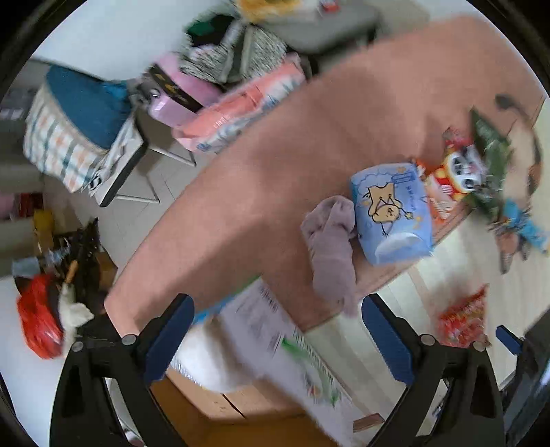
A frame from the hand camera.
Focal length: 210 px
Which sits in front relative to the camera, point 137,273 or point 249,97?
Point 137,273, I think.
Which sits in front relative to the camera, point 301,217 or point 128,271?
Point 301,217, I think.
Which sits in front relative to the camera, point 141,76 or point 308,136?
Point 308,136, I think.
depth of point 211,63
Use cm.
The depth is 51.8 centimeters.
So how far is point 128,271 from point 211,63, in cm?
It's about 68.4 centimeters.
